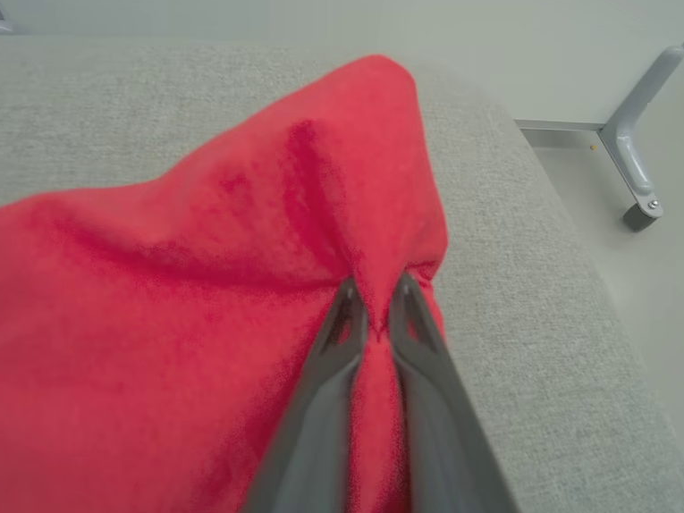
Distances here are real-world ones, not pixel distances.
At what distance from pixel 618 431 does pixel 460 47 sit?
59.6 cm

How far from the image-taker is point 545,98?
739 mm

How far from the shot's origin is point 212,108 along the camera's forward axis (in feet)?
0.805

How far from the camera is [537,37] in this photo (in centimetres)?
63.5

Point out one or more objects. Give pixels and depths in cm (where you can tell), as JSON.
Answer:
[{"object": "table", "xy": [13, 111], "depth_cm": 21.9}, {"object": "red garment", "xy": [57, 332]}]

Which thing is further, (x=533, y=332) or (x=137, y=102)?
(x=137, y=102)

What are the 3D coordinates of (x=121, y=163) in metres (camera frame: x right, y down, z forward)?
(-0.104, -0.044, 0.211)

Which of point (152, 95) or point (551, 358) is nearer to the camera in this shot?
point (551, 358)

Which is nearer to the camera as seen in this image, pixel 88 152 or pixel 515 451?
pixel 515 451

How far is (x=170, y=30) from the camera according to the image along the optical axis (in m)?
0.561

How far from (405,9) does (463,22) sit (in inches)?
3.52

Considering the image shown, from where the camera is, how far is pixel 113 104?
23.4 centimetres

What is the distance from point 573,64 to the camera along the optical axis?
2.241ft

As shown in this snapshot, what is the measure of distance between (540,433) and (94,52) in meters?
0.308

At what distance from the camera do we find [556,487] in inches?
6.66

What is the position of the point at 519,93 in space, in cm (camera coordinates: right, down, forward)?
(29.8, -27.3, 72.3)

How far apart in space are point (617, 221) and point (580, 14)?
344 millimetres

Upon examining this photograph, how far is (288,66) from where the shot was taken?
0.285 m
